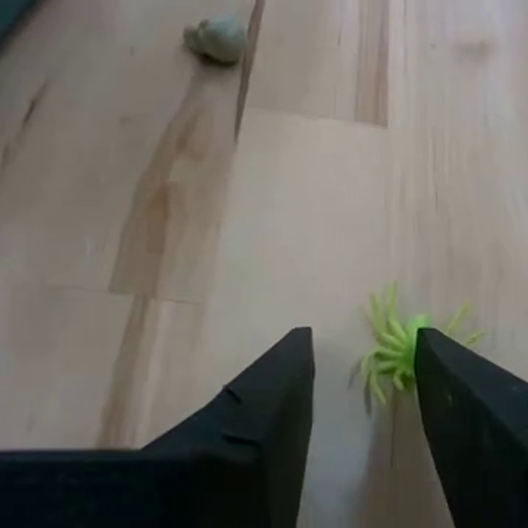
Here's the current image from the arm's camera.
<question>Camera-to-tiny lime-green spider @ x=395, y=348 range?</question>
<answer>10.9 cm</answer>
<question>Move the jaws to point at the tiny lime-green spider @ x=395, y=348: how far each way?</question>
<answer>0.7 cm to the right and 0.1 cm up</answer>
